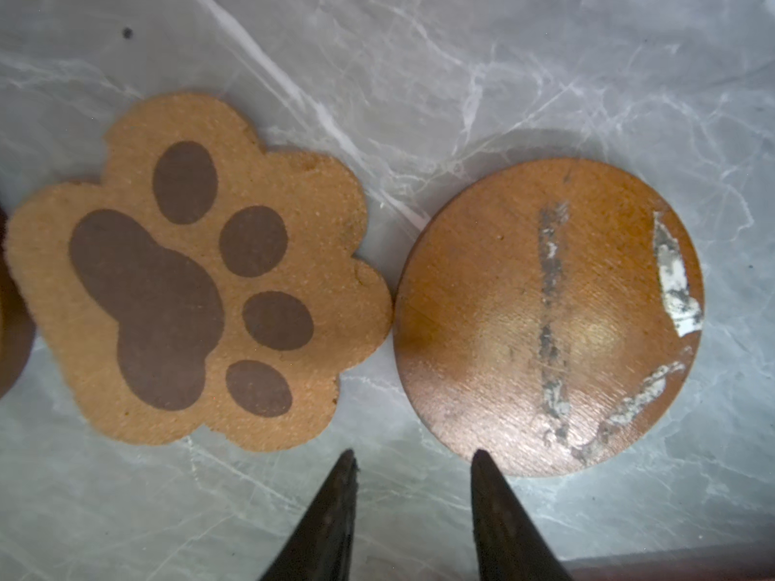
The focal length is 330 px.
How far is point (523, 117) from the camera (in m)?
0.11
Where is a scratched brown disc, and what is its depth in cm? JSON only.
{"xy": [546, 317], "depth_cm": 11.3}
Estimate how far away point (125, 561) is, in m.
0.14
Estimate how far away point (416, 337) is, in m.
0.11
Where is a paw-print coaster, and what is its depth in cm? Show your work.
Position in the image: (186, 271)
Endpoints: (56, 356), (363, 201)
Apparent size = sqrt((363 - 56)^2 + (356 - 201)^2) = 344 px
Real size: about 12.0 cm
Depth = focal length * real size / apparent size = 330 * 12.0 / 344 = 11.5 cm
